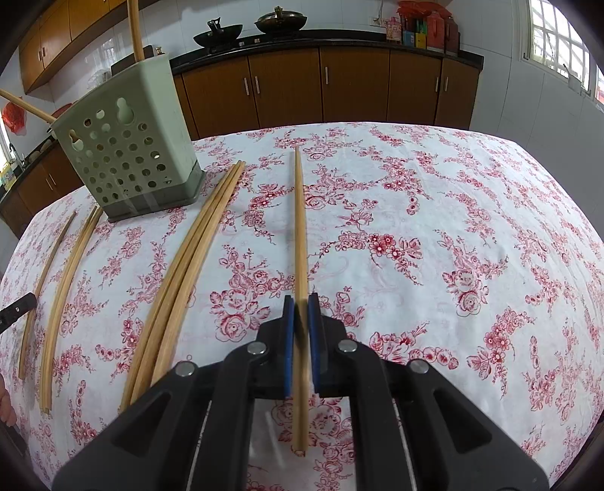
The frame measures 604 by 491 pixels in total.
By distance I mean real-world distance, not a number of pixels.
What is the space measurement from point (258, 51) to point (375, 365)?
1344mm

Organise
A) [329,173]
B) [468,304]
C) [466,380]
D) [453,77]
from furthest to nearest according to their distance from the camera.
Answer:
[453,77], [329,173], [468,304], [466,380]

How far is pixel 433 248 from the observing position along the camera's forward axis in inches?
5.87

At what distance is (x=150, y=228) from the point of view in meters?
0.186

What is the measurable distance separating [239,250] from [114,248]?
13.9 centimetres

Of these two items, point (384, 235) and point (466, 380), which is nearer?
point (466, 380)

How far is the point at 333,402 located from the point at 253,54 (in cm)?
135.5

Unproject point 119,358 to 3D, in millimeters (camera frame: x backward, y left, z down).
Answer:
(-107, 124, 76)

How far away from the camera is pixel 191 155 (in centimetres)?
20.2

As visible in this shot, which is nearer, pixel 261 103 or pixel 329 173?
pixel 329 173

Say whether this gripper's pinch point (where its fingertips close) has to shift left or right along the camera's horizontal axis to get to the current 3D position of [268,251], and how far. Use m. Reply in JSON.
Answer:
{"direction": "left", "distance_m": 0.024}

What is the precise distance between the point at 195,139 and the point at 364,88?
104.6 centimetres

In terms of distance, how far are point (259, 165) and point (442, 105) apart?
5.236ft

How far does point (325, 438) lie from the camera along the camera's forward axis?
0.269 feet

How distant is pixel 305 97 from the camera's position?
111.2 cm

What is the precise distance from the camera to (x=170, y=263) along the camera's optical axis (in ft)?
0.515

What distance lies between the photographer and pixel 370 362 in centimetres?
6.7

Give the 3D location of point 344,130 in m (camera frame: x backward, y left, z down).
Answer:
(-0.287, -0.060, -0.160)

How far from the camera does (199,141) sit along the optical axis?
0.296 m

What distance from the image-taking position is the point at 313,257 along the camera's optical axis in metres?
0.153

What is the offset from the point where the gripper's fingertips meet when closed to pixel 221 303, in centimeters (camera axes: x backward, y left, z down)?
(-0.6, 5.0, -0.2)

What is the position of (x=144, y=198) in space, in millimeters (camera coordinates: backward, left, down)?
(-190, 157, -48)

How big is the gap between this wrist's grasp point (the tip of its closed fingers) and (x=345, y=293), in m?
0.027

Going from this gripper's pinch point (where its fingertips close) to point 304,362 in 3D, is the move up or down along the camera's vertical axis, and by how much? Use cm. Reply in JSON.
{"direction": "down", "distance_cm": 2.2}

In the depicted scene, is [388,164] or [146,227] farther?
[388,164]

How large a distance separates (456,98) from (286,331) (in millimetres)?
1801

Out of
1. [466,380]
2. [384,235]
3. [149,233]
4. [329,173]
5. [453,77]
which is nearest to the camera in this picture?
[466,380]
